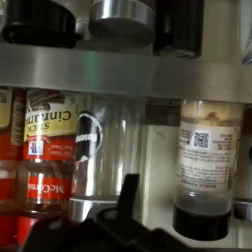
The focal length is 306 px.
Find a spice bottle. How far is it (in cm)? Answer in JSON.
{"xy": [207, 163], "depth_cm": 18.3}
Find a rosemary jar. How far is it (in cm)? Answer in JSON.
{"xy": [108, 158], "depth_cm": 18.6}
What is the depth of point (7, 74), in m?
0.170
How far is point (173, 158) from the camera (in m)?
0.261
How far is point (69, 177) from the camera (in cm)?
21.2
